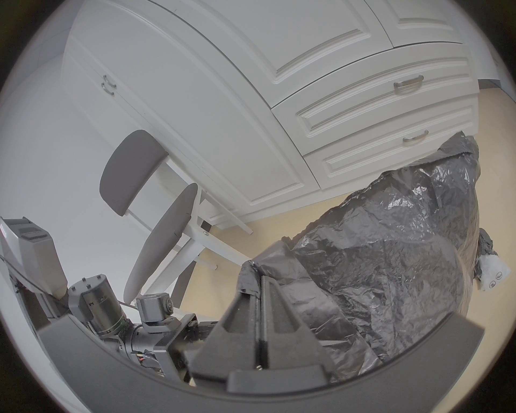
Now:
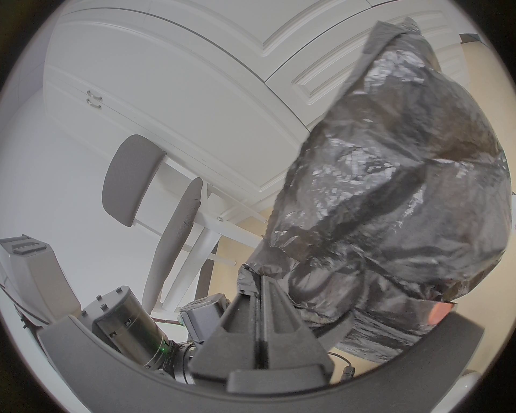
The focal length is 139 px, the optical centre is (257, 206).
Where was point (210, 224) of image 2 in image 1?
[196, 236]
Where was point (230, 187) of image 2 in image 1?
[223, 195]
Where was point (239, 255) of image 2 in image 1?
[221, 262]
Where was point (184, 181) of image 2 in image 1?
[181, 183]
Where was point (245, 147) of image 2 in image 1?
[242, 164]
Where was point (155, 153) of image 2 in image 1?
[158, 152]
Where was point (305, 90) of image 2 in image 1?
[307, 123]
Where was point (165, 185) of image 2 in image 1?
[163, 181]
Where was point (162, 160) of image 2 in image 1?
[163, 159]
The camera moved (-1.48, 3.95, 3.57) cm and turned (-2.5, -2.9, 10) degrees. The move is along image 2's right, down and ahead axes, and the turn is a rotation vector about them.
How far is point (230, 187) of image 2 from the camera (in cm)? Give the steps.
Same point in image 1: (223, 195)
Lens distortion: small
Corrected for the turn = (223, 195) rotated by (2.5, 2.9, -10) degrees = (228, 194)
Shift in y = 194 - 187 = 7 px, too small to triangulate
Estimated depth ≈ 68.4 cm
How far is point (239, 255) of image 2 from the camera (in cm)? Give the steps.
Same point in image 1: (221, 262)
Lens distortion: small
Corrected for the turn = (221, 262) rotated by (2.5, 2.9, -10) degrees = (238, 259)
Shift in y = 259 - 255 = 4 px, too small to triangulate
Estimated depth ≈ 82.0 cm
